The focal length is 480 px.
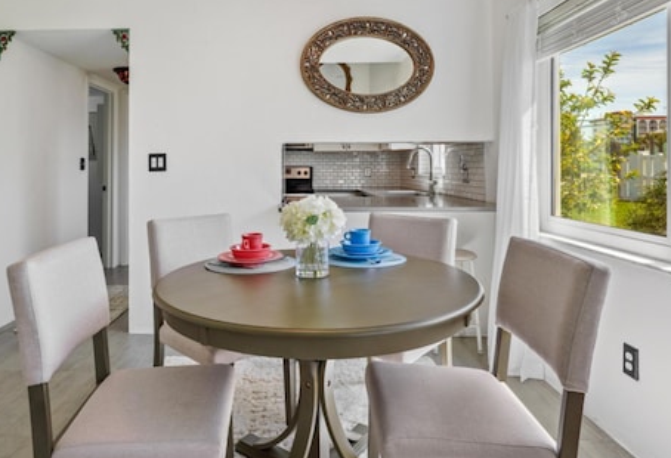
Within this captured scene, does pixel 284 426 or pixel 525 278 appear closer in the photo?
pixel 525 278

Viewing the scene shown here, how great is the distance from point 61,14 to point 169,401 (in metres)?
3.09

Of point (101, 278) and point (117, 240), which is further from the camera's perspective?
point (117, 240)

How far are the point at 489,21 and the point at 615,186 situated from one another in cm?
162

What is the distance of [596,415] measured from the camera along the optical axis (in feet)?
7.51

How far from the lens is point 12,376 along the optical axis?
254 cm

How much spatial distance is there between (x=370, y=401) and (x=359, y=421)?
0.80 meters

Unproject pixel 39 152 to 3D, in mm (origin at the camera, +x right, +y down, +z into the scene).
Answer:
(-2445, -627, 3731)

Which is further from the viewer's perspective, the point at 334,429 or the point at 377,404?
the point at 334,429

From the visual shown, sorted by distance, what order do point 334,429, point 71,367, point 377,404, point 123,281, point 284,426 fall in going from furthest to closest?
point 123,281
point 71,367
point 284,426
point 334,429
point 377,404

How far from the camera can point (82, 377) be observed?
8.32 feet

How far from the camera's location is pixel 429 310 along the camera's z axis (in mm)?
1256

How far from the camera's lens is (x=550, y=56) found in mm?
2631

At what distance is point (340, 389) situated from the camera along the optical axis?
2.49 m

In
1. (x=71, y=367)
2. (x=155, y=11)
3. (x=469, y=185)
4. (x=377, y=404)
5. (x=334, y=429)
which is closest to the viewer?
(x=377, y=404)

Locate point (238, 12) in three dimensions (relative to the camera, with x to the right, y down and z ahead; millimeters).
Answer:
(-674, -1497, 3239)

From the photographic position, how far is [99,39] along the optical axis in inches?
135

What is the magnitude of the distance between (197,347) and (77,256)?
1.85 feet

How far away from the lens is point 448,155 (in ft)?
13.5

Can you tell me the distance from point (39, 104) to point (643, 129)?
4.07 metres

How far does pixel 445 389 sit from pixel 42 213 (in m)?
3.70

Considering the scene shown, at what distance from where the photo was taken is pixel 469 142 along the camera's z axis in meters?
3.52

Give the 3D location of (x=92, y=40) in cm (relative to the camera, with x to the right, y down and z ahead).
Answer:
(-185, -143, 346)
